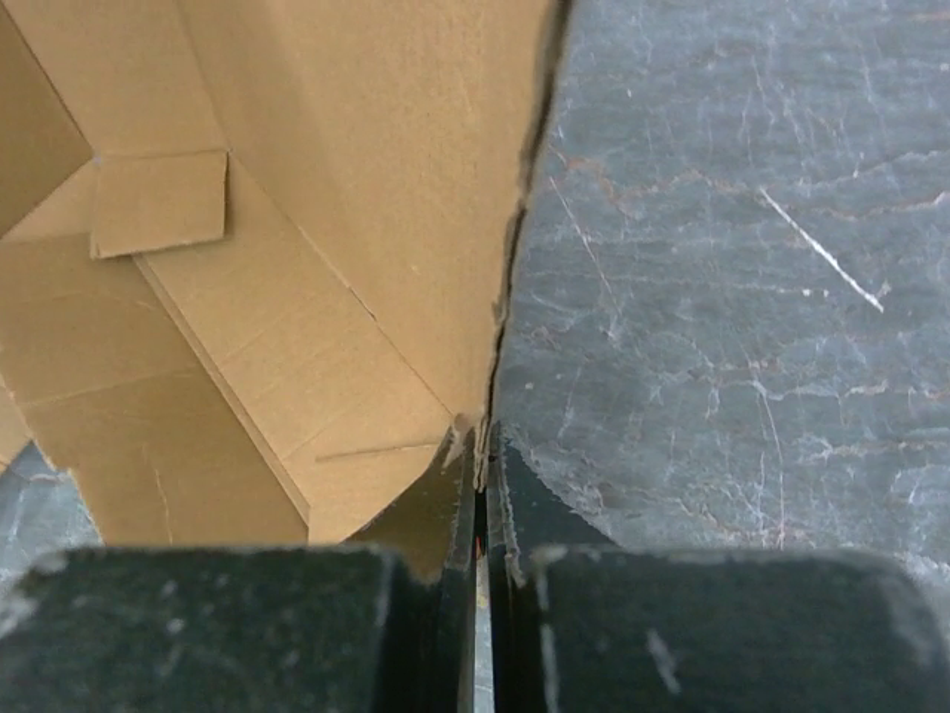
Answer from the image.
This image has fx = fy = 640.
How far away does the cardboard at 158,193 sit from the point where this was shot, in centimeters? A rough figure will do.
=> about 28 centimeters
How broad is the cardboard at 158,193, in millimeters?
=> about 54 millimeters
